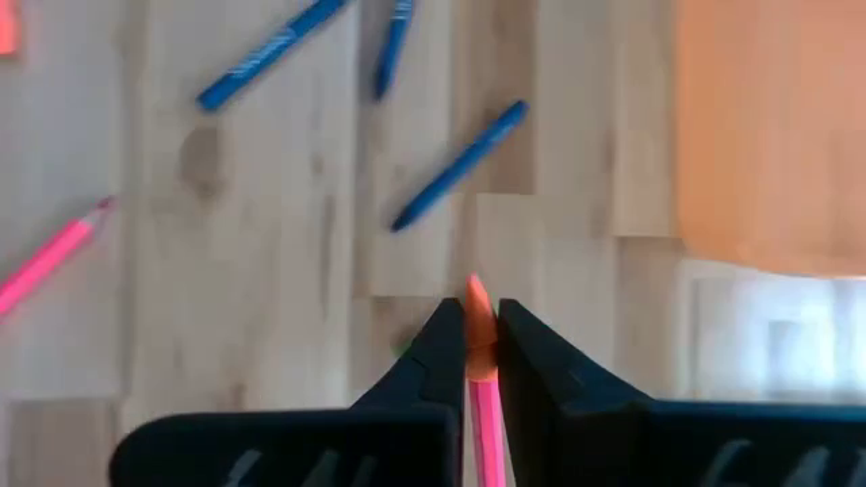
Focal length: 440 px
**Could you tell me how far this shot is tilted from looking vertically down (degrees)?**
10

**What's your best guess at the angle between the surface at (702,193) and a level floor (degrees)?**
0

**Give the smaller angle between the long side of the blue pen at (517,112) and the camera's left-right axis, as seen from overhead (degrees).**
45

